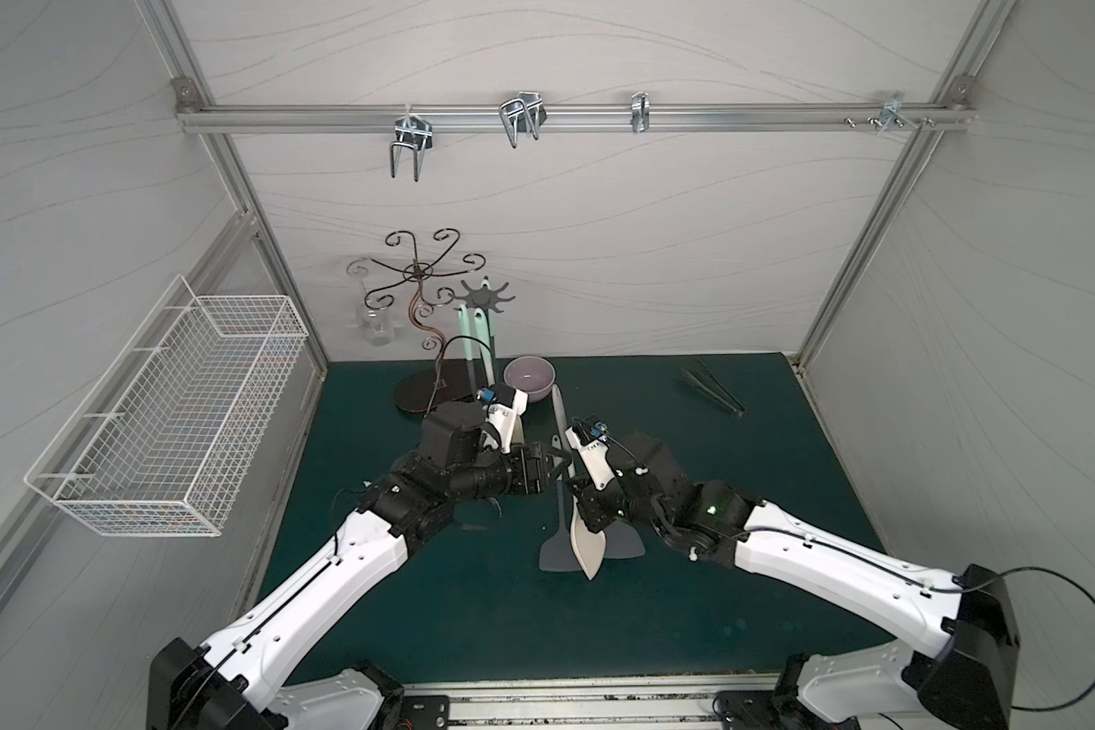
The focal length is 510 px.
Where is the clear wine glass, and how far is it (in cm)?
(372, 321), 100.7 cm
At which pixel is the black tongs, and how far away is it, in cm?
(727, 400), 115.9 cm
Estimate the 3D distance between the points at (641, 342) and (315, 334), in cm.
76.5
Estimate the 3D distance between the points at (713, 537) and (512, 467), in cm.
25.8
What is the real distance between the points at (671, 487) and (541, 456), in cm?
17.4
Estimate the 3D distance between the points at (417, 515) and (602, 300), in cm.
83.9
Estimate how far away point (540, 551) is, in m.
0.901
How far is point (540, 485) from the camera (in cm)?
65.0
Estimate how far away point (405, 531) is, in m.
0.509
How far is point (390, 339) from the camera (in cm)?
105.9
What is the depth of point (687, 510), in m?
0.568
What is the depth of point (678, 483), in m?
0.571
